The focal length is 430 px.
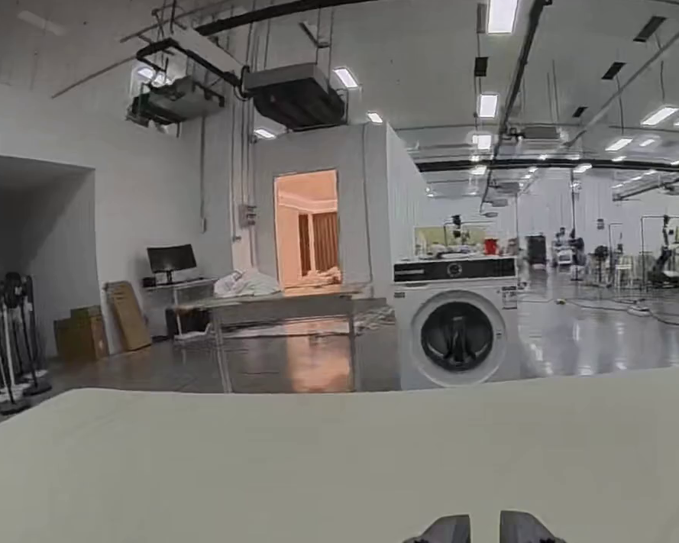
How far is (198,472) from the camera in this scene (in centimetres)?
65.4

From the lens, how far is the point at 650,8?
5.369 metres

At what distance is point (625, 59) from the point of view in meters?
7.169

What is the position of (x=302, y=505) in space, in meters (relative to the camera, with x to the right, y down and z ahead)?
(-0.066, 0.299, 0.522)

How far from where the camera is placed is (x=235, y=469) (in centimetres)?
65.4

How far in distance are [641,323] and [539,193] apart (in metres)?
4.030

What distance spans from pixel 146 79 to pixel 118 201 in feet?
6.104

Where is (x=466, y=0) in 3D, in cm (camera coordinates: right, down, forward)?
(174.8, -470.7, 640.2)

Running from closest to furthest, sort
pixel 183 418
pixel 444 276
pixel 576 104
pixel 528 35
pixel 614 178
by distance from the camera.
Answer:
1. pixel 183 418
2. pixel 444 276
3. pixel 528 35
4. pixel 614 178
5. pixel 576 104

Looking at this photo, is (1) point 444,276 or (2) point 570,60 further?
(2) point 570,60

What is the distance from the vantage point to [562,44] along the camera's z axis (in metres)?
7.238

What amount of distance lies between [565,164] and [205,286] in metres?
6.563

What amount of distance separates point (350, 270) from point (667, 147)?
21.979 ft

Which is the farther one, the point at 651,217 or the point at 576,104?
the point at 576,104

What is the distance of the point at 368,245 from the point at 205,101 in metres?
3.461

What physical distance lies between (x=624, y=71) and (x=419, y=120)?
462.3 cm

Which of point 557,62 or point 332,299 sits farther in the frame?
point 557,62

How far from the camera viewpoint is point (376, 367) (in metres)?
3.484

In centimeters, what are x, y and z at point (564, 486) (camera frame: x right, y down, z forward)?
(27.2, 27.5, 44.9)

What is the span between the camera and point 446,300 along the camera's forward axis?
1970 millimetres

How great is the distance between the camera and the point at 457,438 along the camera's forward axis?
0.655 metres

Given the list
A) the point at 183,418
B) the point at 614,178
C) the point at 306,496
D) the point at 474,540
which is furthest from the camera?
the point at 614,178

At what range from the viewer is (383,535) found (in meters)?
0.429
